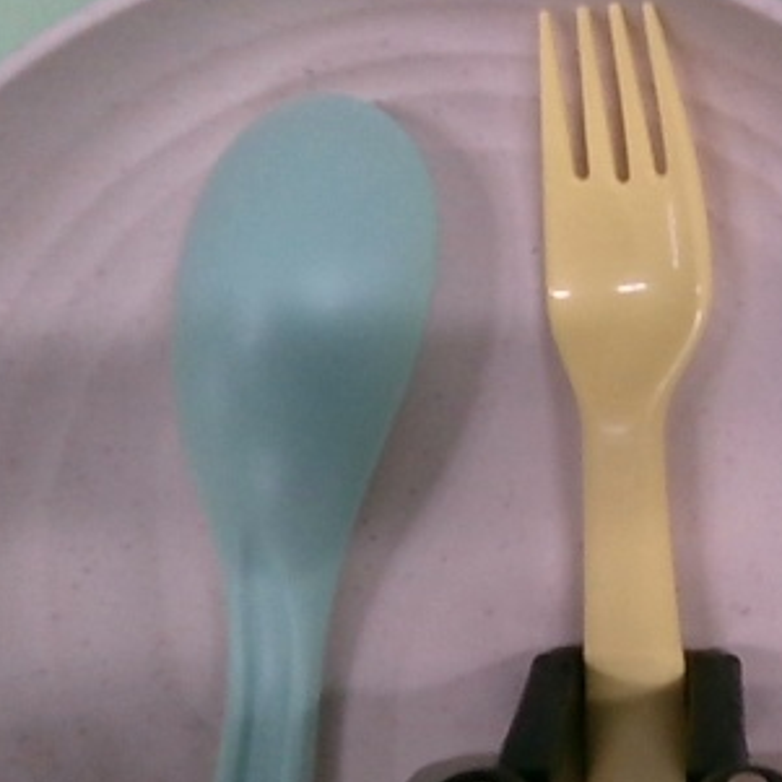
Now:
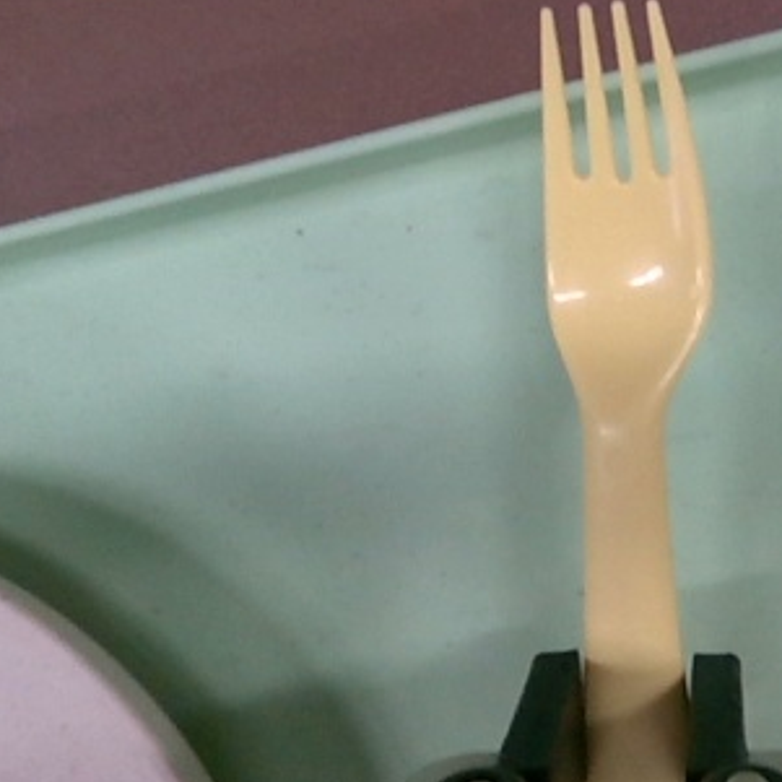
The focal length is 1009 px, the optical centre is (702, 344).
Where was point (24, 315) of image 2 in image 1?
out of view
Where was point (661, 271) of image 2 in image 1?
moved
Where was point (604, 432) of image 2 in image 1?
moved
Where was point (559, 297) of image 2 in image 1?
moved
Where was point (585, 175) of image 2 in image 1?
moved
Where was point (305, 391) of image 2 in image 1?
out of view
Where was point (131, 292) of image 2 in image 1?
out of view
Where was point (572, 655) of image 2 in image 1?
on the gripper
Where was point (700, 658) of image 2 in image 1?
on the gripper
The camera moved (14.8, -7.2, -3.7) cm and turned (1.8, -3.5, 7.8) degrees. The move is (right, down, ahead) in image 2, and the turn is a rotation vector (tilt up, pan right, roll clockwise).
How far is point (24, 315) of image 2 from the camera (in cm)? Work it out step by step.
Same point in image 1: out of view, so can't triangulate
Estimated depth ≈ 19.0 cm
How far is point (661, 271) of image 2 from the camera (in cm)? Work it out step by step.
Same point in image 1: it moved, so can't triangulate
Estimated depth ≈ 14.8 cm
